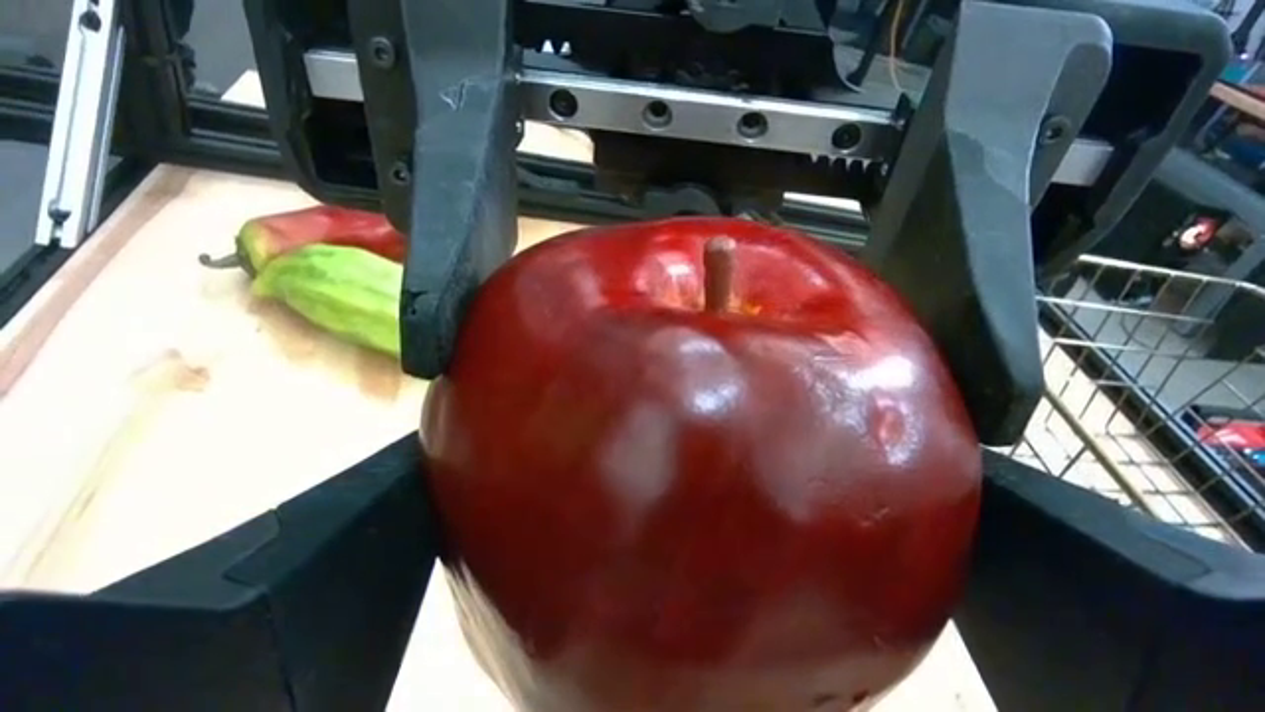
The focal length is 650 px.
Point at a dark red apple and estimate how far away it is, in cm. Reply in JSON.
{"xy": [700, 442], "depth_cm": 6.5}
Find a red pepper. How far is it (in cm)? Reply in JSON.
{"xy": [279, 234], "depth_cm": 36.5}
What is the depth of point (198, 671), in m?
0.051
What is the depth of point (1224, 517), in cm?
42.7
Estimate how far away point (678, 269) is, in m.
0.080
